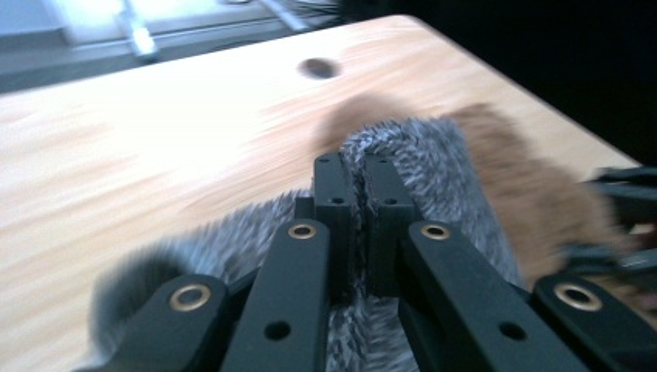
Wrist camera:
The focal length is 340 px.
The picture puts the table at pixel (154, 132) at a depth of 32 cm.
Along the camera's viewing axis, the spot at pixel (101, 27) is 150 cm out.
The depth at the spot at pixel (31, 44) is 132 cm.
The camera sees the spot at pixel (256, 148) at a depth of 33 cm.
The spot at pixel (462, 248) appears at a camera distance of 7 cm.
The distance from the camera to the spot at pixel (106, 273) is 23 cm.
